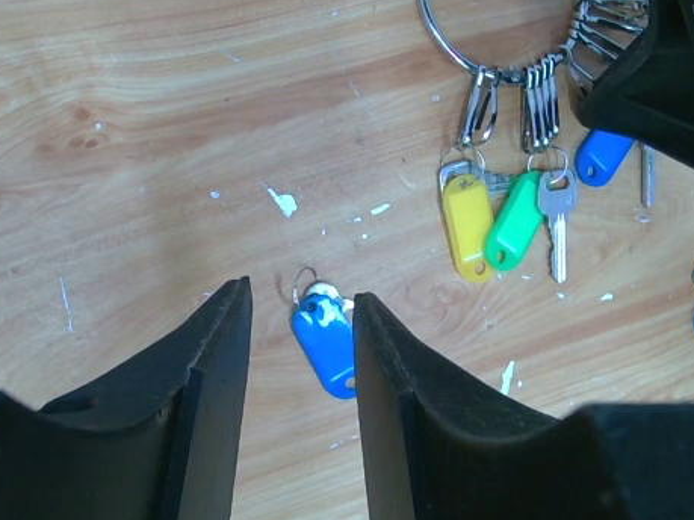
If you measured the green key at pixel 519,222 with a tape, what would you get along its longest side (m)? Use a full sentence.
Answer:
Tip to tip, the green key at pixel 519,222 measures about 0.04 m.
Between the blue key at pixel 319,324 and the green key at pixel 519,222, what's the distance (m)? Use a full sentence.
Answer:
The distance separating the blue key at pixel 319,324 and the green key at pixel 519,222 is roughly 0.10 m.
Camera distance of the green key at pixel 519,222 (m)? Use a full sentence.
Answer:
The distance from the camera to the green key at pixel 519,222 is 0.26 m.
